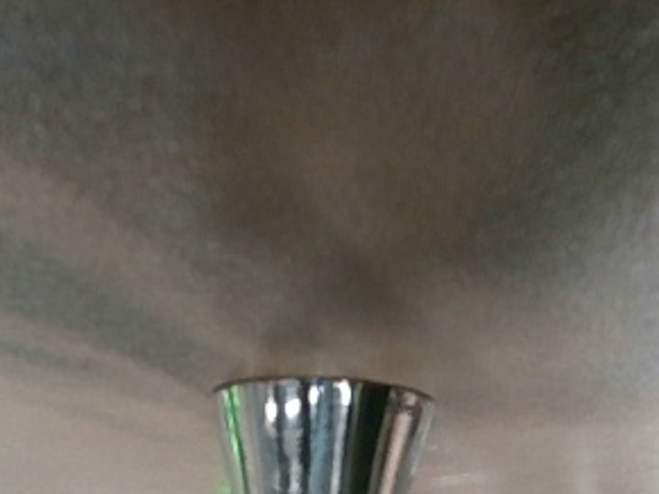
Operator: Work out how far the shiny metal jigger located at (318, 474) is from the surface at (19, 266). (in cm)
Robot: 6.5
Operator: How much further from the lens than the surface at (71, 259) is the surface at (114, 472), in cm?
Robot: 18.9
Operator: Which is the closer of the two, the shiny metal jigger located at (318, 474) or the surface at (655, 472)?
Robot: shiny metal jigger located at (318, 474)
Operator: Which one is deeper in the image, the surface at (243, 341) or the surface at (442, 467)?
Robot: surface at (442, 467)
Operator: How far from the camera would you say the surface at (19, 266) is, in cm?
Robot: 9.3
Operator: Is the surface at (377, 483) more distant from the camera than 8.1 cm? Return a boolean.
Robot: True
